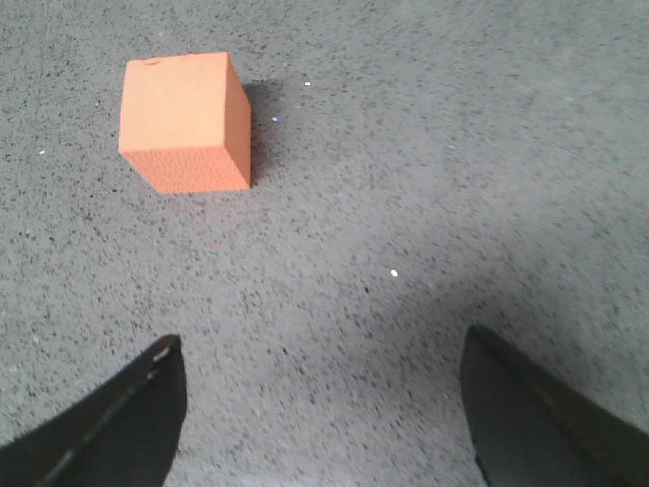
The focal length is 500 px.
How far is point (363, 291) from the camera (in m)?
0.297
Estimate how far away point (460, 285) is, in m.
0.293
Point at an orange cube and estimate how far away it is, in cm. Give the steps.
Location: (186, 107)
Endpoints: (185, 55), (185, 192)
Span in pixels = 192 − 55 = 137 px
Physical span ≈ 8.3 cm
Distance = focal length × physical span / span in pixels = 500 × 8.3 / 137 = 30.3 cm
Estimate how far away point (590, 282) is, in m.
0.286
